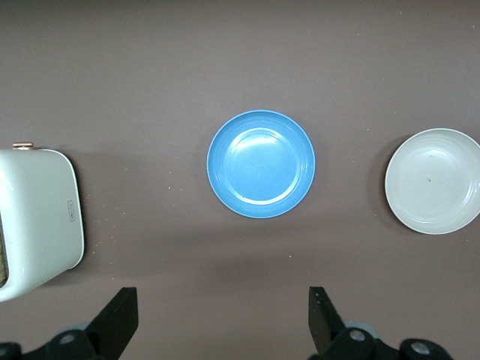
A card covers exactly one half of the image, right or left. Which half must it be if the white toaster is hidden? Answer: left
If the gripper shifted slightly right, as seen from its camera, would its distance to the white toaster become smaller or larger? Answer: larger
